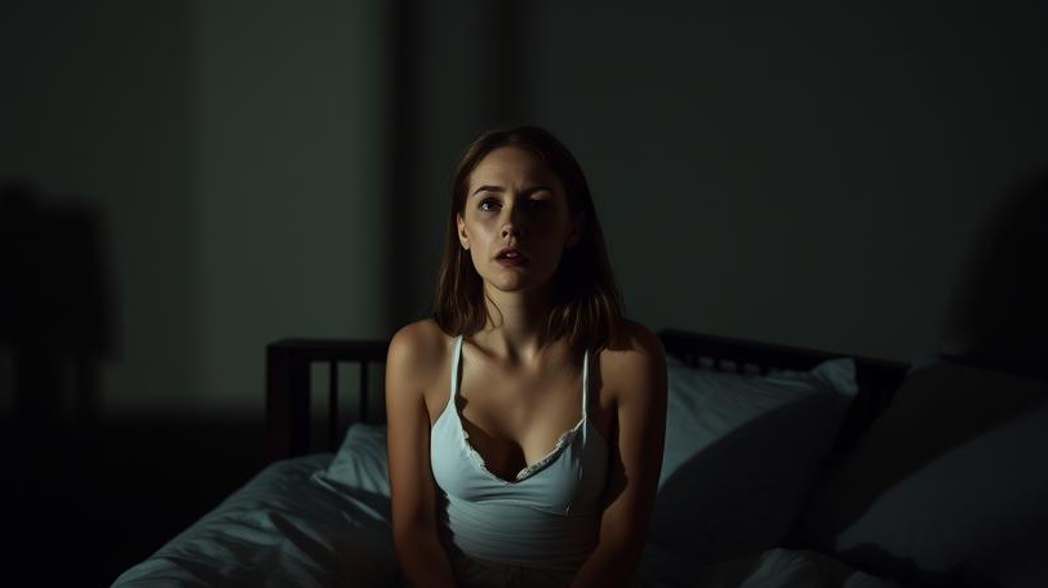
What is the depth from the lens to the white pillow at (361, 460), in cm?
152.3
